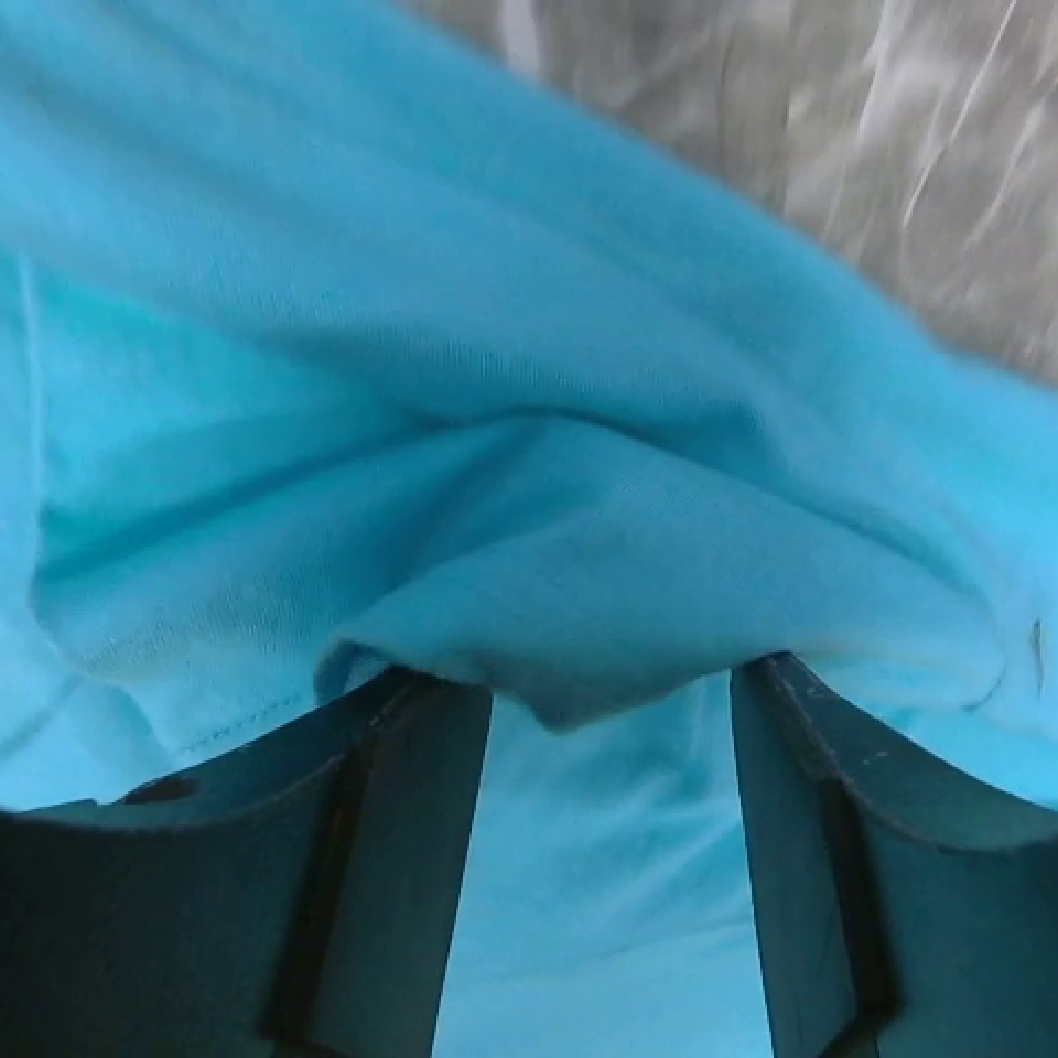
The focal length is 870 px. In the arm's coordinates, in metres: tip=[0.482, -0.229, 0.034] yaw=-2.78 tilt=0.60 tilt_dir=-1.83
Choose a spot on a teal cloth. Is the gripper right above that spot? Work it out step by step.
Teal cloth: pixel (355, 362)
Where the gripper would land: (610, 637)
Offset right in the image ≈ -0.036 m
Offset up in the image ≈ 0.049 m
Image right, in the arm's axes = (cos(yaw), sin(yaw)) = (cos(-2.78), sin(-2.78)) = (-0.935, -0.354)
Image up, in the arm's axes = (-sin(yaw), cos(yaw)) = (0.354, -0.935)
Move = offset right * image right + offset up * image up = -0.036 * (-0.935, -0.354) + 0.049 * (0.354, -0.935) = (0.051, -0.033) m
Goal = tip + move = (0.482, -0.229) + (0.051, -0.033) = (0.533, -0.262) m
Distance to move = sqrt(0.051^2 + (-0.033)^2) = 0.061 m
Lined up (within 0.02 m)? 0.061 >= 0.02, so no
